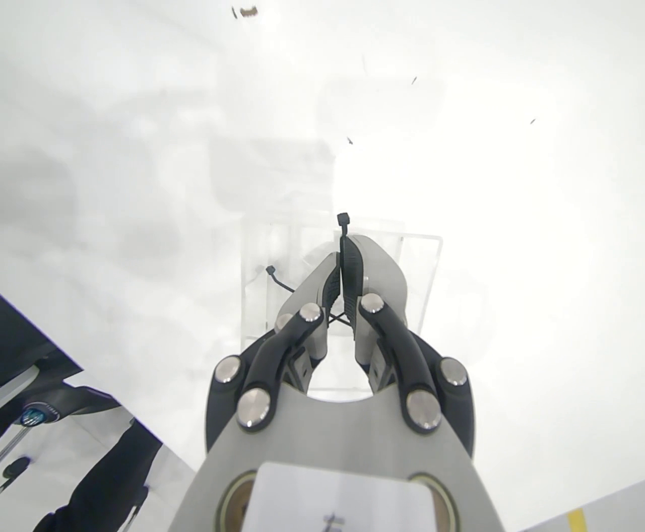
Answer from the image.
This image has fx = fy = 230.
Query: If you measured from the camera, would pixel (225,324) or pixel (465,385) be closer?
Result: pixel (465,385)
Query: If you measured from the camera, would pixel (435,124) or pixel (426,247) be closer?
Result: pixel (435,124)
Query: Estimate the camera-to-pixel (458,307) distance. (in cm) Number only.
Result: 16.7
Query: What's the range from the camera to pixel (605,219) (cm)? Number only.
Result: 15.6
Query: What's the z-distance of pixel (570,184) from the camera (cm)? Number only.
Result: 14.7
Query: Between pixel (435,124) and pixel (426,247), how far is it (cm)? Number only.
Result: 7.5
